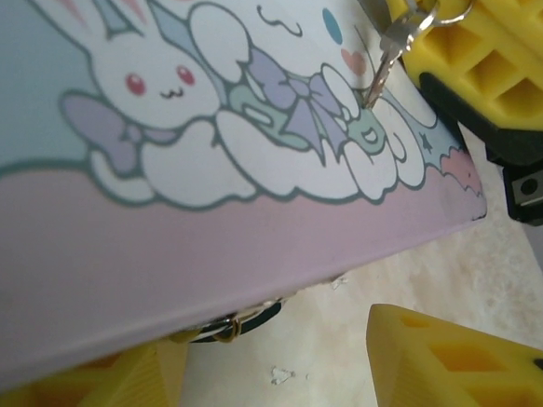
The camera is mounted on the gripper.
**Question:** Give me the fingertip distance to the key at (x=413, y=22). [m]
**Answer:** 0.077 m

